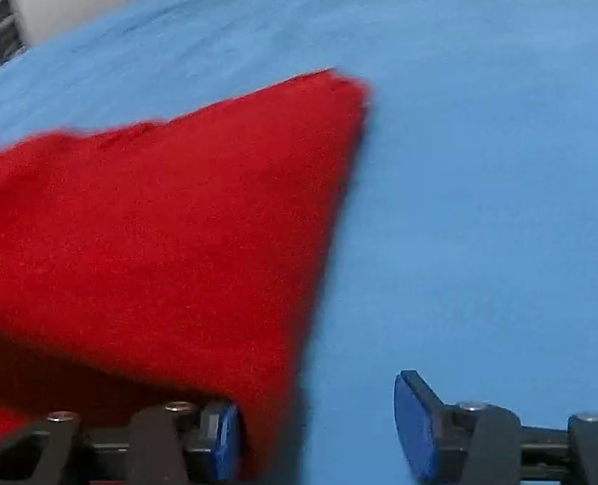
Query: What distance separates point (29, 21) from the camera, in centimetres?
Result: 117 cm
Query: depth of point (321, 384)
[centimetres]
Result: 16 cm
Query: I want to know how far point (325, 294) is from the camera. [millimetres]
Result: 191 mm
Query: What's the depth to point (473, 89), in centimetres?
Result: 35 cm
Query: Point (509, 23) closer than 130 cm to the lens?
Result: yep
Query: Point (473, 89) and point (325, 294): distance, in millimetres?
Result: 235 mm
